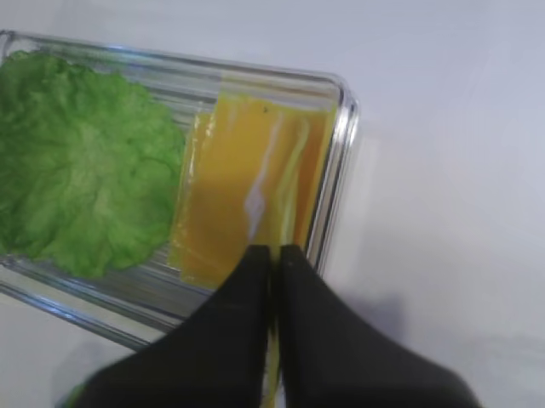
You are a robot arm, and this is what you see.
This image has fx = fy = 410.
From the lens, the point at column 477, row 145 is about 204mm away.
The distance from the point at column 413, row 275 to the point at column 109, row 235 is 168mm.
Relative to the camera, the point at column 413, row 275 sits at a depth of 213mm.
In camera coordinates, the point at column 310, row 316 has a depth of 78mm.
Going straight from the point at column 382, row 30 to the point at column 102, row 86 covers 158mm.
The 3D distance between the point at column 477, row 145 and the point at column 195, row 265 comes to 153mm.
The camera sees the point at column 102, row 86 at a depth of 238mm.
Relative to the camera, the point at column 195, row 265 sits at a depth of 217mm.
